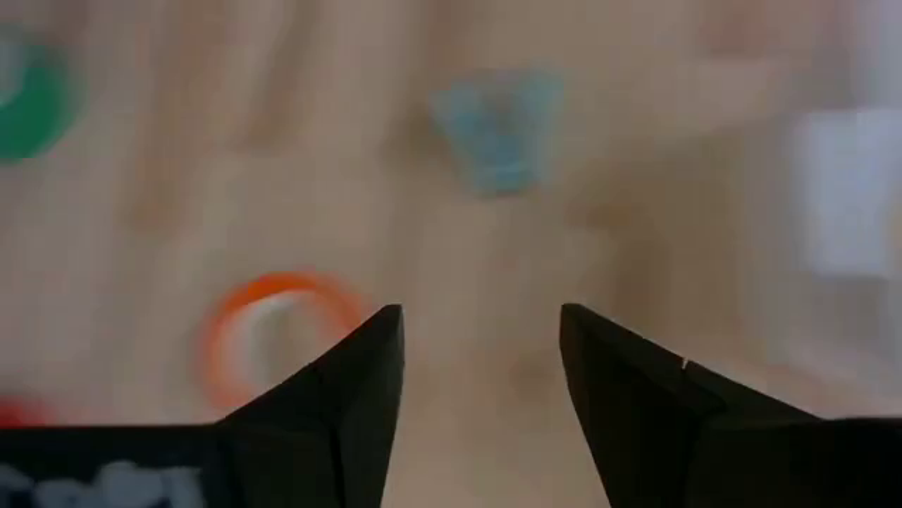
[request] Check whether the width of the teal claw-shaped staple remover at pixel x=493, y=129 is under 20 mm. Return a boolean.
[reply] false
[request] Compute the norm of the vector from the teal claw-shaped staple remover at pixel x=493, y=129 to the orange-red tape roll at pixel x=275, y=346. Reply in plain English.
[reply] The distance separating the teal claw-shaped staple remover at pixel x=493, y=129 and the orange-red tape roll at pixel x=275, y=346 is roughly 141 mm.
